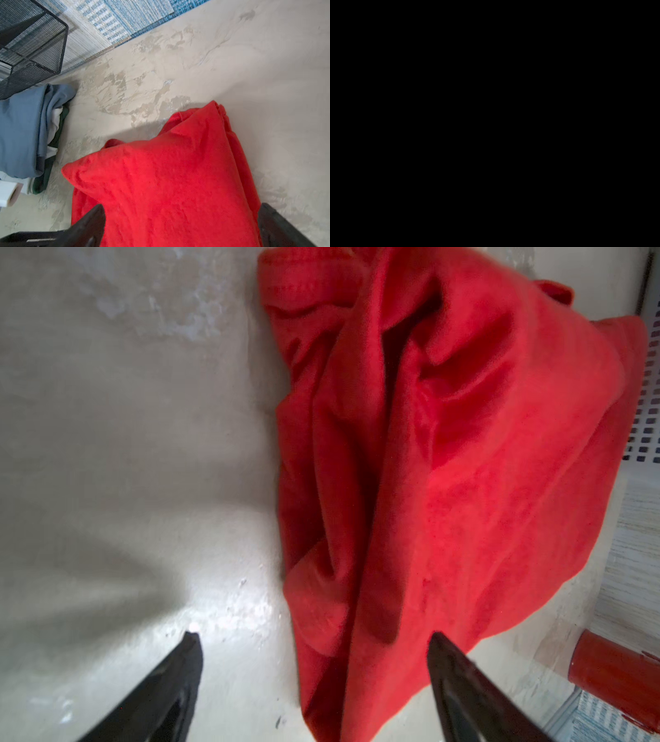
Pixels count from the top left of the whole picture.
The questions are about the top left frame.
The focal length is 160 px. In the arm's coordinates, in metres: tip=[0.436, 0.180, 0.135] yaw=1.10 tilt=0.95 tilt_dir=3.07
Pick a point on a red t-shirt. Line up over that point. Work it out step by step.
Red t-shirt: at (177, 194)
Spot straight below the gripper: (219, 206)
Error right in the picture ≈ -0.048 m
Error up in the picture ≈ 0.010 m
Picture right, in the arm's axes = (cos(yaw), sin(yaw)) = (cos(1.10), sin(1.10)) = (0.454, 0.891)
Picture up, in the arm's axes = (-sin(yaw), cos(yaw)) = (-0.891, 0.454)
Move = error right × picture right + error up × picture up = -0.048 × (0.454, 0.891) + 0.010 × (-0.891, 0.454) = (-0.031, -0.038) m
Target = tip + move = (0.436, 0.180) + (-0.031, -0.038) = (0.405, 0.142) m
Length of the move = √((-0.031)² + (-0.038)²) = 0.049 m
Lined up already (within 0.02 m)? 0.049 ≥ 0.02, so no
